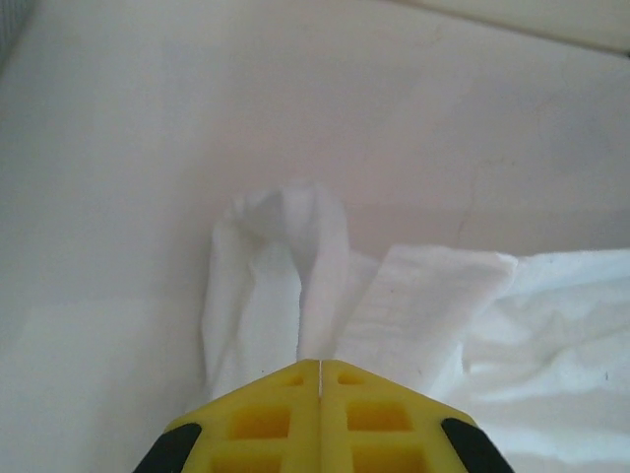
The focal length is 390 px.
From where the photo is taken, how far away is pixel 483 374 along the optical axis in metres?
0.323

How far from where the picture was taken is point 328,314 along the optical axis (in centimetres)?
29.4

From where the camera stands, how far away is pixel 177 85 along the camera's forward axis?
1.087ft

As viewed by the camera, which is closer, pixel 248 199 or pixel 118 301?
pixel 118 301

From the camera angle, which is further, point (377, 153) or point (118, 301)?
point (377, 153)

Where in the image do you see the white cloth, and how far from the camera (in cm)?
[315, 286], 29.8 cm

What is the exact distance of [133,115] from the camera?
12.08 inches

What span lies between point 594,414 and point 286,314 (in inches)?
11.81

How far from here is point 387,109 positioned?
0.406 m

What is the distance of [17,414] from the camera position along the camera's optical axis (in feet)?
0.710

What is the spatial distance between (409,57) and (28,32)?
371mm

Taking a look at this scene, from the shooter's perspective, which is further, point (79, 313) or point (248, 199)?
point (248, 199)

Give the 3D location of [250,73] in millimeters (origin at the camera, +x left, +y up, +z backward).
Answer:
(61, 153, -363)

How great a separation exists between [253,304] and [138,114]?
0.178m

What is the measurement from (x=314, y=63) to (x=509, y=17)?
0.349 m

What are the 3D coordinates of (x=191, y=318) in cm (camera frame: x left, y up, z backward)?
(8.5, -5.7, -26.6)

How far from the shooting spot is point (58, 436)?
21.9cm

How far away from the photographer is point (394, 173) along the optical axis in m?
0.376
